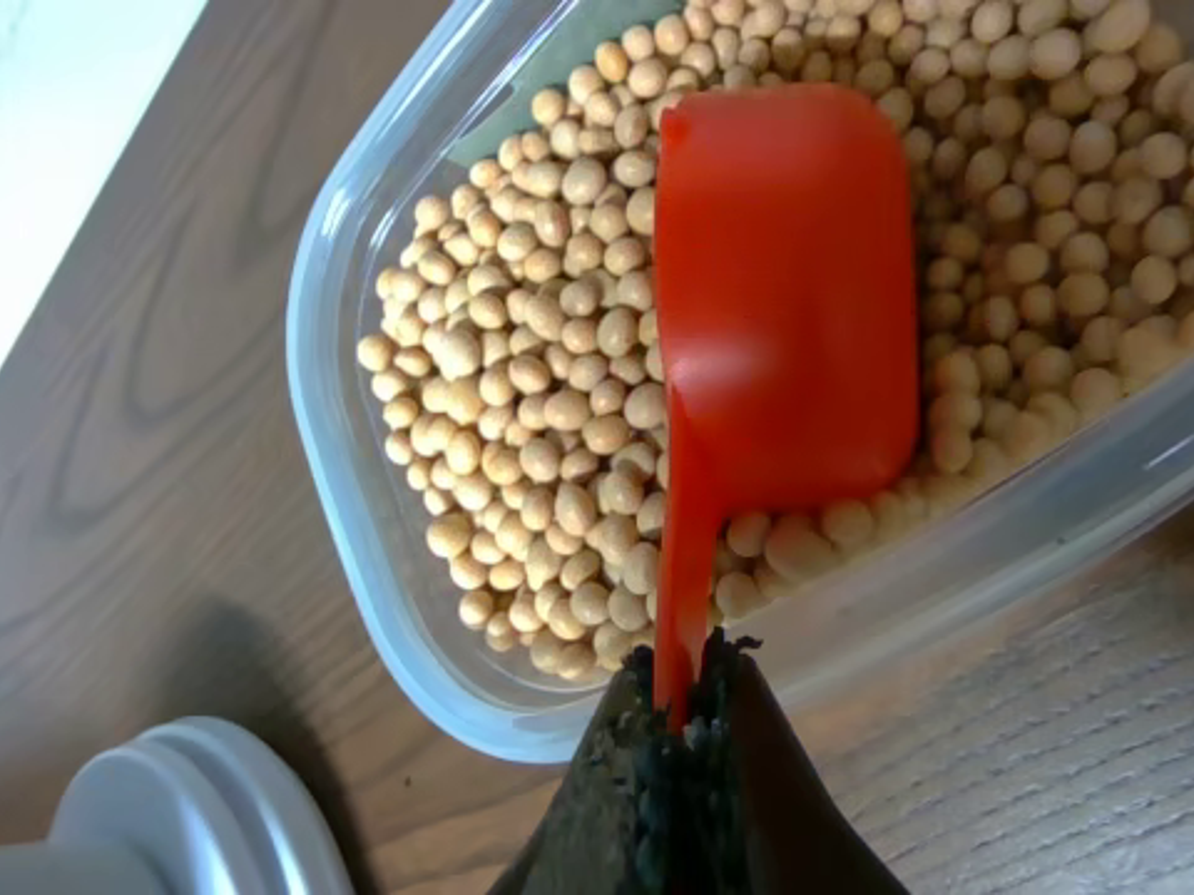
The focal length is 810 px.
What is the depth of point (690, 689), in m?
0.082
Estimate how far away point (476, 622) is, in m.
0.136
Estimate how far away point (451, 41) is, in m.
0.137
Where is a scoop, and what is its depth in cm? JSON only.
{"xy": [784, 252], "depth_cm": 9.4}
